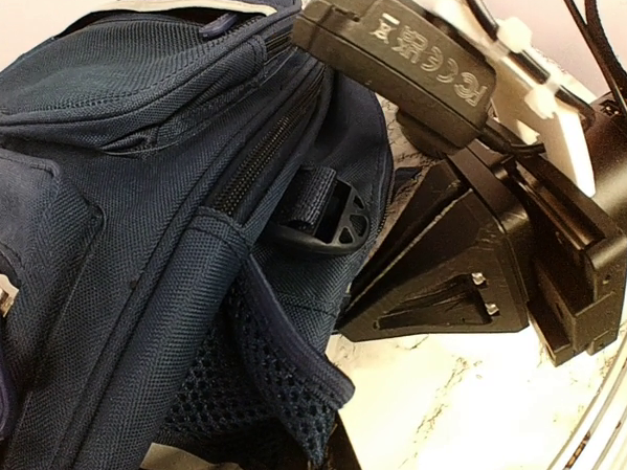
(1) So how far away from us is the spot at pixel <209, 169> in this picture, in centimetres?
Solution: From the lens, the spot at pixel <209, 169> is about 10.0 centimetres away.
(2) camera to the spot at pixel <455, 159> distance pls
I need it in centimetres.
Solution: The distance from the camera to the spot at pixel <455, 159> is 12.3 centimetres.
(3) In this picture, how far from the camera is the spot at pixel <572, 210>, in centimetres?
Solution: The spot at pixel <572, 210> sits 8.4 centimetres from the camera.
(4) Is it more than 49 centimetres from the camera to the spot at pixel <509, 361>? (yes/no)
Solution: No
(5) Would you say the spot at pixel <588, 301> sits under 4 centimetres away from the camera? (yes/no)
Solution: No
